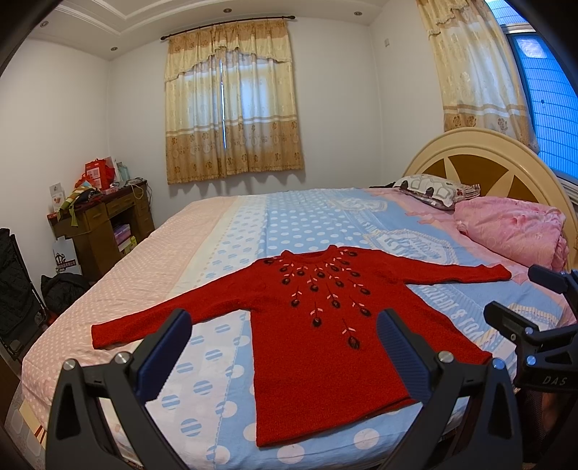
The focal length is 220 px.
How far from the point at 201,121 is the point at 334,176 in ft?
5.12

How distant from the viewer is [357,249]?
635 mm

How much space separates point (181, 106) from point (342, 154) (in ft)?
6.07

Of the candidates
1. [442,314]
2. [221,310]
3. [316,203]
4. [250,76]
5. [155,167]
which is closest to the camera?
[442,314]

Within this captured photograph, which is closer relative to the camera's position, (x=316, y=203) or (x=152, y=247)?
(x=152, y=247)

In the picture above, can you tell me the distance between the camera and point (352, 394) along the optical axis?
0.23 metres

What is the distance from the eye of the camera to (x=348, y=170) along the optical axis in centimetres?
227.2

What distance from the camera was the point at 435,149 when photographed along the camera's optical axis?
1.26 metres

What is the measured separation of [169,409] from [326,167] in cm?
240.0

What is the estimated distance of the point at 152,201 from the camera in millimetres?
2260

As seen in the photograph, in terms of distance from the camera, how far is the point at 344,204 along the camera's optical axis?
3.683 ft

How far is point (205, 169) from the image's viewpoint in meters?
2.13

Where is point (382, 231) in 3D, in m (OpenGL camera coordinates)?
(0.378, 0.056, -0.773)

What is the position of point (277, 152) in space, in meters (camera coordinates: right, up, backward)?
(-0.048, 0.977, -2.130)

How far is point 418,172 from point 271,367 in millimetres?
1896

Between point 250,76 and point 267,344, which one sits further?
point 250,76

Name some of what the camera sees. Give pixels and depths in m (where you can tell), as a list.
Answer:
- headboard (481,156)
- bed (235,231): 0.873 m
- grey patterned pillow (434,188): 1.048 m
- pink pillow (509,231)

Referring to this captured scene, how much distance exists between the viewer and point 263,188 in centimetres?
233.0
